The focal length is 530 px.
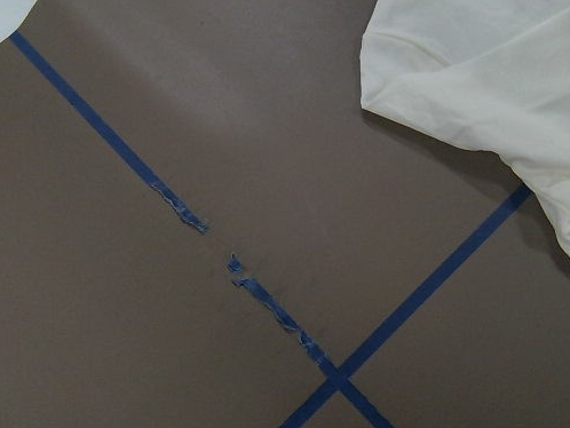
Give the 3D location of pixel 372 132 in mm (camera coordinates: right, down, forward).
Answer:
(67, -63, 410)

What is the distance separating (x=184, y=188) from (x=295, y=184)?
0.085 meters

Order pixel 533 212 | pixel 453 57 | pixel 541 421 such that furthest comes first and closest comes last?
pixel 453 57 > pixel 533 212 > pixel 541 421

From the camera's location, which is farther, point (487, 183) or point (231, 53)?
point (231, 53)

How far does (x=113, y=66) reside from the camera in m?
0.454

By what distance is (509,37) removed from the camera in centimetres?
42.0

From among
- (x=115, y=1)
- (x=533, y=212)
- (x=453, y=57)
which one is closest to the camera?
(x=533, y=212)

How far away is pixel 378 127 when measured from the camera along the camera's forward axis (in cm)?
41.0

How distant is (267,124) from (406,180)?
4.61 inches

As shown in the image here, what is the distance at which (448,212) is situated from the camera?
383 mm

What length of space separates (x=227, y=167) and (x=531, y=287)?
9.35 inches

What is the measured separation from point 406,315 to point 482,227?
8.4 cm

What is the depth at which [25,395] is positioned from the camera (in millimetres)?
378

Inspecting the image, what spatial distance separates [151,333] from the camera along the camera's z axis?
0.381 meters

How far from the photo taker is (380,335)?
1.183 ft

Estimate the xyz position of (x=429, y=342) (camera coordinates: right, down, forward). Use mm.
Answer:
(99, 88, 355)

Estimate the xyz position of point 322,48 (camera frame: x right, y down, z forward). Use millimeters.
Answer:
(30, -134, 438)

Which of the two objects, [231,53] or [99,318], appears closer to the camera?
[99,318]

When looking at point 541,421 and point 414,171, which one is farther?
point 414,171

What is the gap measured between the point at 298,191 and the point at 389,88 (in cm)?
10.8

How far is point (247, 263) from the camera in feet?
1.273

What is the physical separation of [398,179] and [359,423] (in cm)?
17.6

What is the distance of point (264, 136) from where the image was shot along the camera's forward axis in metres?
0.418
